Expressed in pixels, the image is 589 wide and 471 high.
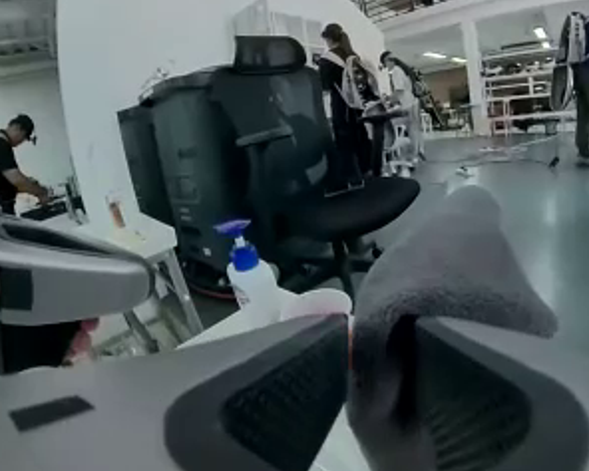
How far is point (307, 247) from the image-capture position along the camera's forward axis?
1.55 meters

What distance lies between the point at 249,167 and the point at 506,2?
5.60 metres

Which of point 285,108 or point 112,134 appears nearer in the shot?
point 285,108

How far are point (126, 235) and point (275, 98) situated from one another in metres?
0.78

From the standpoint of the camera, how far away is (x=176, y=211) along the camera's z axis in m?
1.54

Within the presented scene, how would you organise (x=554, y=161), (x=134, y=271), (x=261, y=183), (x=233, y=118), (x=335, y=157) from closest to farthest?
(x=134, y=271)
(x=261, y=183)
(x=233, y=118)
(x=335, y=157)
(x=554, y=161)

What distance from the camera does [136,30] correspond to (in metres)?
1.85

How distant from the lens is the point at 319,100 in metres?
1.30

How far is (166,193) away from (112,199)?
1.848 feet

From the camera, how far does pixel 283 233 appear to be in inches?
41.04

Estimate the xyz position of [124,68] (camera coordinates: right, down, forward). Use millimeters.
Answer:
(-1230, -1057, 1842)

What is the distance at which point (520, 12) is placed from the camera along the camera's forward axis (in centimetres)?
324.5

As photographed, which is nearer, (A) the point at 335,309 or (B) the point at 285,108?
(A) the point at 335,309

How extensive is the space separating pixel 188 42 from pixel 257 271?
8.445 ft

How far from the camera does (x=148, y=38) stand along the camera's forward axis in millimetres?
1936

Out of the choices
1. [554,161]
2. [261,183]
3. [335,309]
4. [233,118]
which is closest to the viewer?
[335,309]

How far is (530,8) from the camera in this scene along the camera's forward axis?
303.4 cm

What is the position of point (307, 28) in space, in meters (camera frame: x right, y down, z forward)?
(0.027, -2.236, 2.838)

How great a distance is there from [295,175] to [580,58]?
2446mm

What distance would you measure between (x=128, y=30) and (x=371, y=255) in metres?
2.22

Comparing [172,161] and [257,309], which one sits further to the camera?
[172,161]

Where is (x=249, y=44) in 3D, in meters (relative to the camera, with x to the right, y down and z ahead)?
(-0.226, -0.771, 1.119)

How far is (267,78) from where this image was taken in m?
1.20
